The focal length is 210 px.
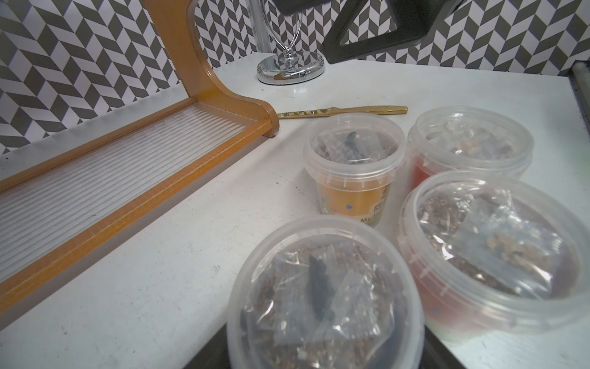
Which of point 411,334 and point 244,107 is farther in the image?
point 244,107

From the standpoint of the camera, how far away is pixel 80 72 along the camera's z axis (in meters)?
0.380

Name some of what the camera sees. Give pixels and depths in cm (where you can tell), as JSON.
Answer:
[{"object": "seed container", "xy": [323, 297]}, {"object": "smaller orange-labelled tub", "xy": [352, 166], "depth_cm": 12.6}]

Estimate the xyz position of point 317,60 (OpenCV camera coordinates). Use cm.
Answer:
(1.1, -28.0, 44.6)

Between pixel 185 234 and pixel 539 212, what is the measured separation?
0.231 metres

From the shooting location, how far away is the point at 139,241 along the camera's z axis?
0.583 ft

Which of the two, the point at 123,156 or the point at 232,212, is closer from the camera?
the point at 232,212

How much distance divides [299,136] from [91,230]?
0.216m

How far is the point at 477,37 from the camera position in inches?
15.97

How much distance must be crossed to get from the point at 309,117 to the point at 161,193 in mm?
210

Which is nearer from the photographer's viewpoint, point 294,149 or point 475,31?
point 294,149

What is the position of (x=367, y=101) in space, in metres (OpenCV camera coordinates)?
(0.087, -0.145, 0.327)

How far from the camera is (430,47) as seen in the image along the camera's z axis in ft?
1.457

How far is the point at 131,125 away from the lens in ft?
1.006

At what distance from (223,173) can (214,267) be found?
0.363 ft

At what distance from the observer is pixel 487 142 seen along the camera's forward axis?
13.4 cm

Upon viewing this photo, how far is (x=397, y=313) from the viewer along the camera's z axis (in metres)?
0.069

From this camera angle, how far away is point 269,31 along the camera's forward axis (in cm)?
61.2
